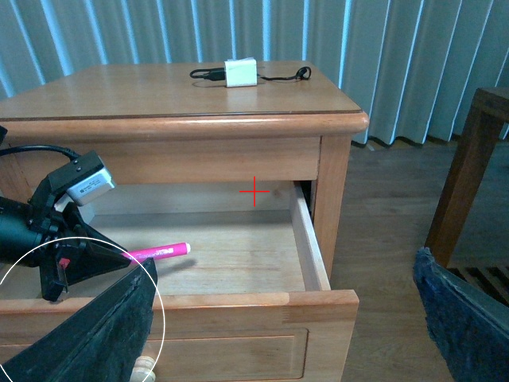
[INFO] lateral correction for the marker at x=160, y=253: left
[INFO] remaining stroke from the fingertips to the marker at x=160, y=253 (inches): 8.5
